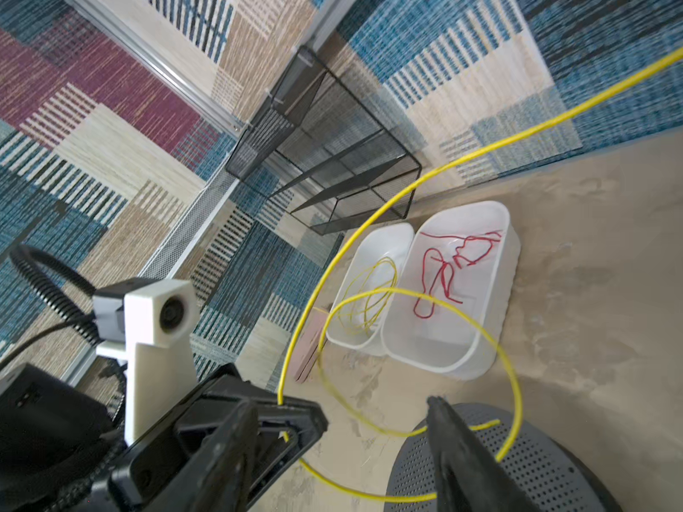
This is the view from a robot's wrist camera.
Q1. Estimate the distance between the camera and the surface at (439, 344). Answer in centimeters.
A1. 43.7

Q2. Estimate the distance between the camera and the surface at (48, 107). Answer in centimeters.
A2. 59.3

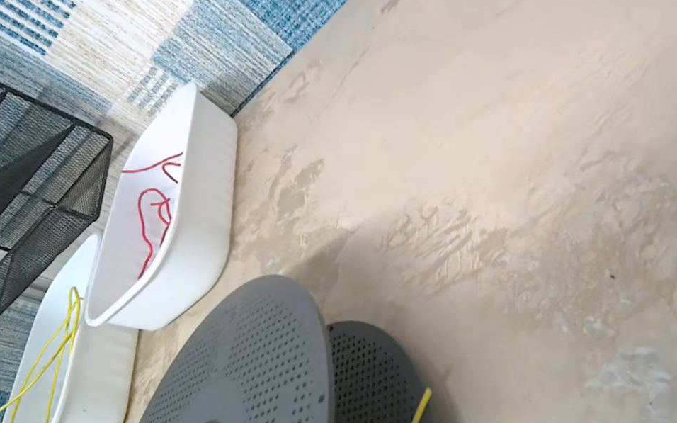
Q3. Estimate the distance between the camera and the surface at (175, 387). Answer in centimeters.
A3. 30.2

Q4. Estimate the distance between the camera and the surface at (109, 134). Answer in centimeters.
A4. 62.8

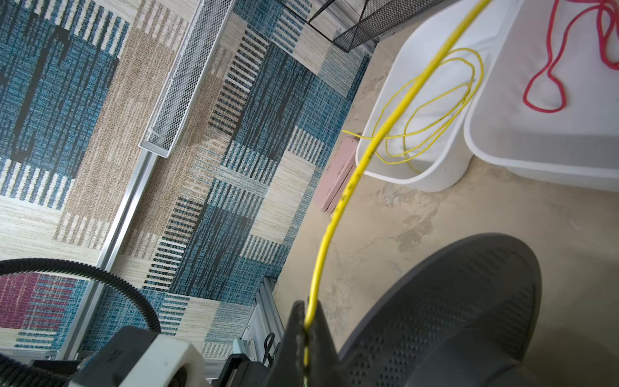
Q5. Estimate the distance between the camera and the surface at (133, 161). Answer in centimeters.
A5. 49.7

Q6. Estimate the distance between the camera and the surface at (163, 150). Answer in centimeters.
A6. 44.4

